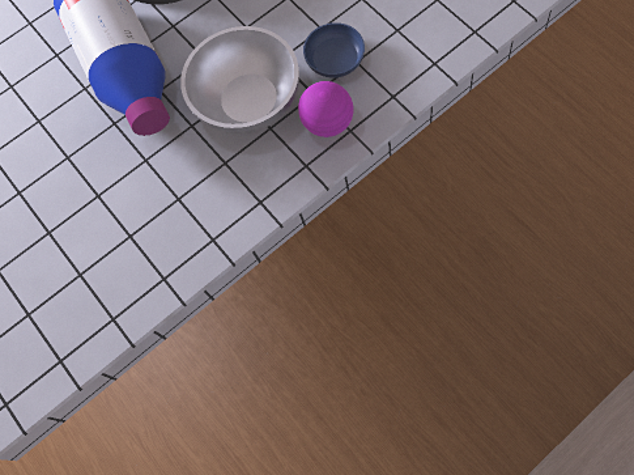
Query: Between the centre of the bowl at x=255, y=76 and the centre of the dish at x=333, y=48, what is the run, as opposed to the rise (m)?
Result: about 0.08 m
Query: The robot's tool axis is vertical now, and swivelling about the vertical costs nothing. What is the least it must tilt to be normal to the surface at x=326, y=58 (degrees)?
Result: about 0 degrees
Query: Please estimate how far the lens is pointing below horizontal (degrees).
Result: about 68 degrees
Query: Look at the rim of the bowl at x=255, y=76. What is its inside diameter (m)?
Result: about 0.09 m
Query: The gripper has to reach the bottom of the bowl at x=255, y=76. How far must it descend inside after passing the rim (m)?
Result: about 0.03 m
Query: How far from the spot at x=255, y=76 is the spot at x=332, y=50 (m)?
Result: about 0.07 m
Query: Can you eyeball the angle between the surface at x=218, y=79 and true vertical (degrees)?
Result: about 49 degrees
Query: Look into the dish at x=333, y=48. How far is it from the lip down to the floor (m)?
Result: about 0.01 m
